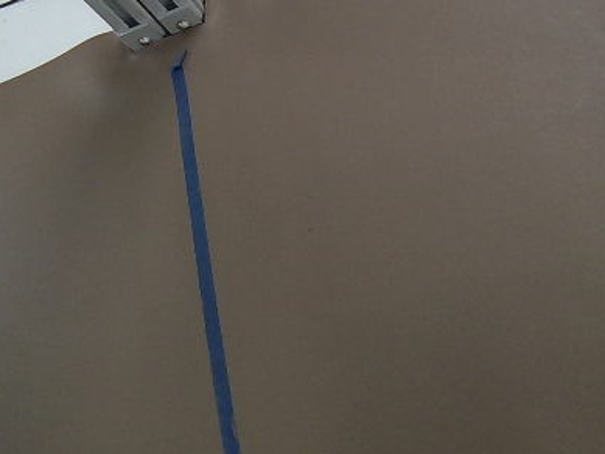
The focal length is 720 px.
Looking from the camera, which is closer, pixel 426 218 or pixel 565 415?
pixel 565 415

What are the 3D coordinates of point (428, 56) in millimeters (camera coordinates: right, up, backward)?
(81, 109, -453)

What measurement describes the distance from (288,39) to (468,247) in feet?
0.65

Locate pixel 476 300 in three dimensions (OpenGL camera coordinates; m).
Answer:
(0.095, -0.040, -0.394)

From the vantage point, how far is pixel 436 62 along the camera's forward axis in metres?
0.45

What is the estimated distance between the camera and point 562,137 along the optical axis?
0.41 m

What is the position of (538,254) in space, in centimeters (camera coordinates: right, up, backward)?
(12.8, -1.5, -38.9)

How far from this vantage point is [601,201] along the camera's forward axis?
0.39 meters

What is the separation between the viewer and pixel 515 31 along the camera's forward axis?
43.6 centimetres

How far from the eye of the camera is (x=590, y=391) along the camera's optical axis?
36.0 centimetres

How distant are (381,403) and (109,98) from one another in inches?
12.05

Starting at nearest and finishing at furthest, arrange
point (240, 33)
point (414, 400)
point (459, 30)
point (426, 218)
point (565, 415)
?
1. point (565, 415)
2. point (414, 400)
3. point (426, 218)
4. point (459, 30)
5. point (240, 33)

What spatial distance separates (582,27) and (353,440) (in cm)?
27.3

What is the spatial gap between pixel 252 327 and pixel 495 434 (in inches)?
5.93

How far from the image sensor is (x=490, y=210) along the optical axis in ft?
1.33

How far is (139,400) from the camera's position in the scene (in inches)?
17.75

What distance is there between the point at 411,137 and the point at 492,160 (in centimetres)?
5.2

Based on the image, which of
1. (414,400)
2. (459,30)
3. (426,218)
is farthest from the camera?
(459,30)

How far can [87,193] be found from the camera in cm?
51.9

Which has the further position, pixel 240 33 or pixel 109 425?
pixel 240 33

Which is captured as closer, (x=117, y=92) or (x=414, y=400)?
(x=414, y=400)

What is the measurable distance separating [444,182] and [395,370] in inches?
4.40

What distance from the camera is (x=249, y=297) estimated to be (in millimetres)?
445
